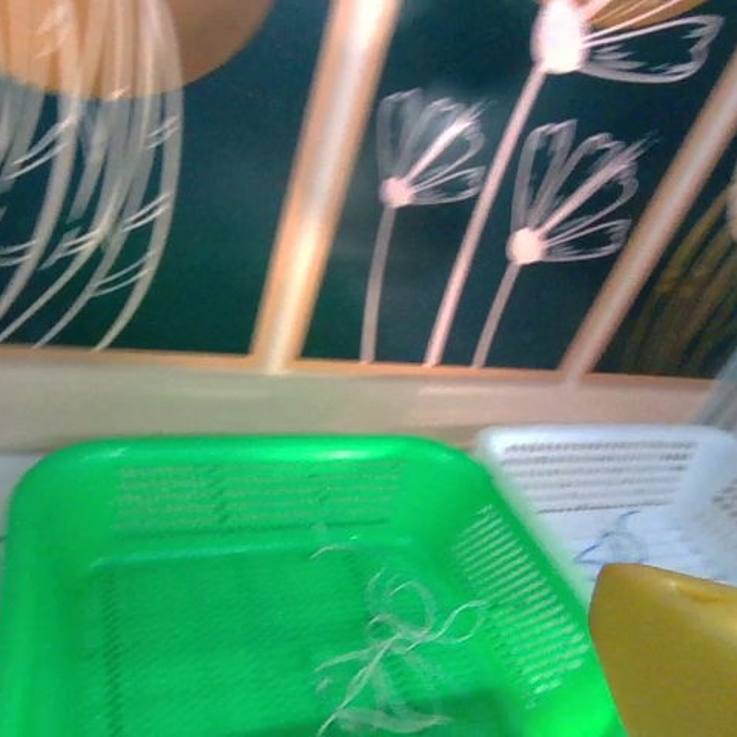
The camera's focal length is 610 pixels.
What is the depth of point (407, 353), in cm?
58.9
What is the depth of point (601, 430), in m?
0.589
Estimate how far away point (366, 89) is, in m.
0.434
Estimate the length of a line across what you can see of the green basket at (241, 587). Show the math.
Real size ≈ 36.3 cm
Edge pixels: (2, 587), (570, 587)
Apparent size = 570 − 2 = 568 px
